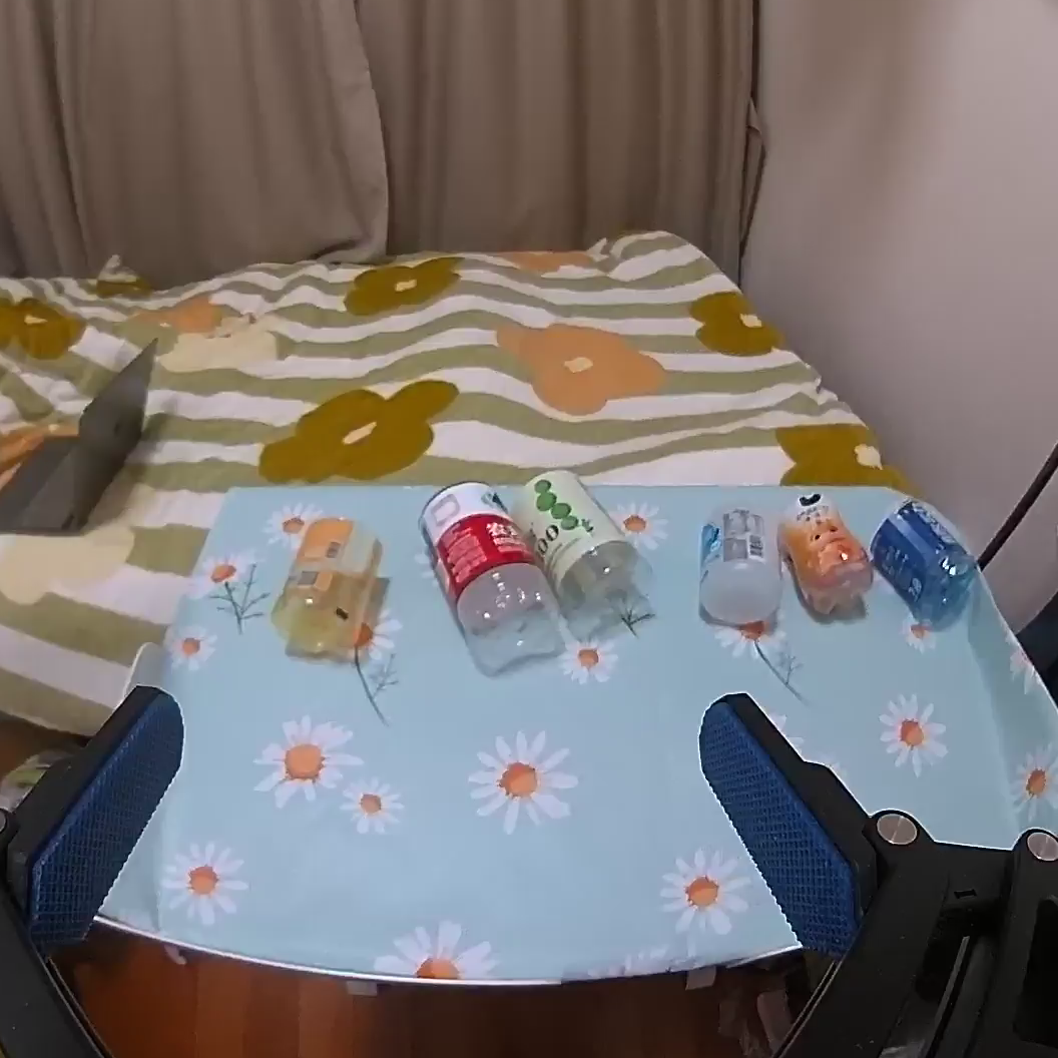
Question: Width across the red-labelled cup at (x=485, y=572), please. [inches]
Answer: 2.6 inches

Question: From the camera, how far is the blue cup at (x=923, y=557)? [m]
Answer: 0.389 meters

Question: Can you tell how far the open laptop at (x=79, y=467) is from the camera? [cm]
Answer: 74.2 centimeters

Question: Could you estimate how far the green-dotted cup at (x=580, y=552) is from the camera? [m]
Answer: 0.406 meters

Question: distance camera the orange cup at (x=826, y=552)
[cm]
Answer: 39.7 centimeters

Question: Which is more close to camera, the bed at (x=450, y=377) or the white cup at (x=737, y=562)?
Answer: the white cup

